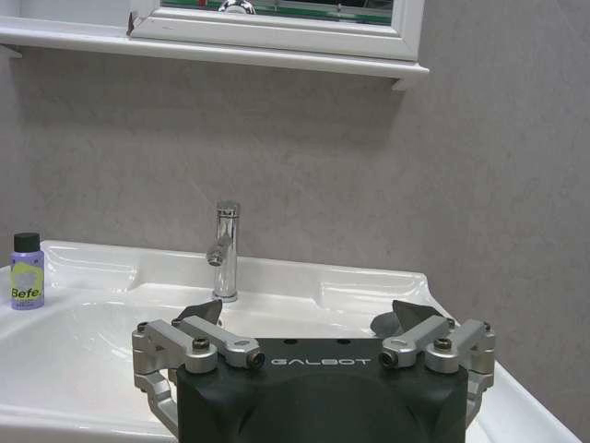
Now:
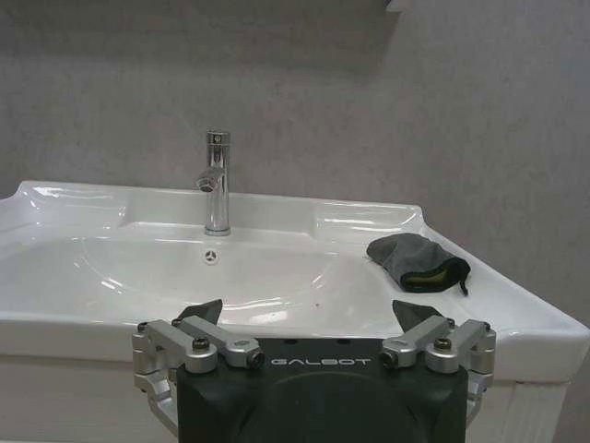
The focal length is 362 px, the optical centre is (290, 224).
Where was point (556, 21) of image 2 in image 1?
[556, 101]
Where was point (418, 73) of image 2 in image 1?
[424, 147]
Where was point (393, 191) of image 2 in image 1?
[398, 258]
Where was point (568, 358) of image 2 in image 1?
out of view
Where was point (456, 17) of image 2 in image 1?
[460, 96]
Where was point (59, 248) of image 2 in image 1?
[71, 315]
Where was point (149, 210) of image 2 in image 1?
[160, 273]
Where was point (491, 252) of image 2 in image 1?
[499, 320]
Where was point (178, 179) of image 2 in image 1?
[188, 242]
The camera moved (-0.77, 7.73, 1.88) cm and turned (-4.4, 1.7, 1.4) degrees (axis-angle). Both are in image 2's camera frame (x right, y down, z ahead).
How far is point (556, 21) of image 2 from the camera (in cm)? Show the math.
Same point in image 1: (556, 101)
Lens distortion: small
With the camera's turn undone = (556, 101) rotated by (4.4, -1.7, -1.4) degrees = (544, 66)
Disparity in y = 66 - 21 = 45 px
Pixels from centre = 66 - 224 = -158 px
Depth = (focal length · move down - pixels from centre · move ahead) / disparity = (362 · 7.73 - (-158) · 1.88) / 45 = (2798.26 - (-297.04)) / 45 = 3095.3 / 45 = 68.8 cm
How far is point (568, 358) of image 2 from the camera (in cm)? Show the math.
Same point in image 1: out of view, so can't triangulate
Depth by eye ≈ 32.0 cm
